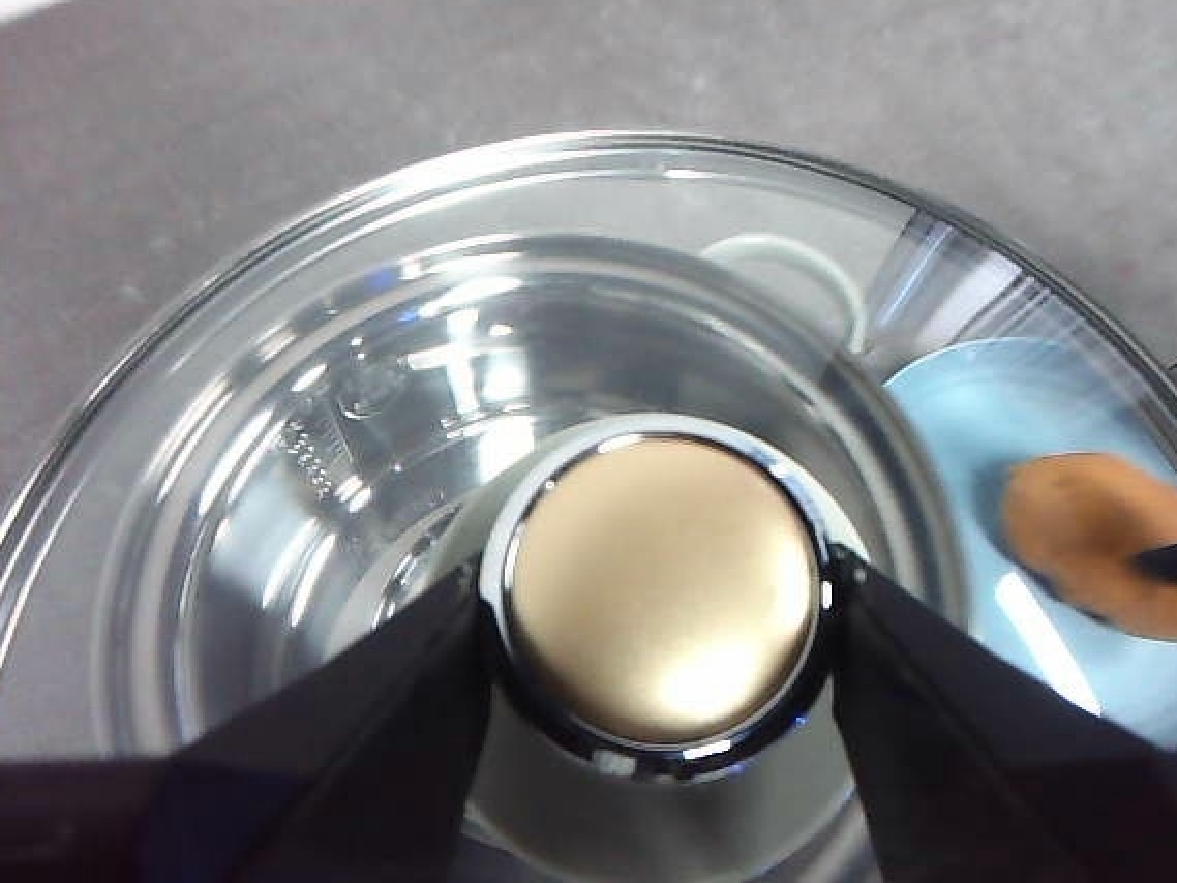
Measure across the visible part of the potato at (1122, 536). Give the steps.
Actual size ≈ 6.1 cm
Endpoints: (1087, 609), (1152, 478)
Apparent size = sqrt((1152 - 1087)^2 + (609 - 478)^2) = 146 px
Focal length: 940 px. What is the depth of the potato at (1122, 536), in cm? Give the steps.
Depth = focal length * actual size / apparent size = 940 * 6.1 / 146 = 39.3 cm
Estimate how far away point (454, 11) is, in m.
0.587
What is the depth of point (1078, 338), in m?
0.178
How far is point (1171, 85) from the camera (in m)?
0.603
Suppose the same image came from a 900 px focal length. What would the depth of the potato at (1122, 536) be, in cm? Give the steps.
Depth = focal length * actual size / apparent size = 900 * 6.1 / 146 = 37.6 cm
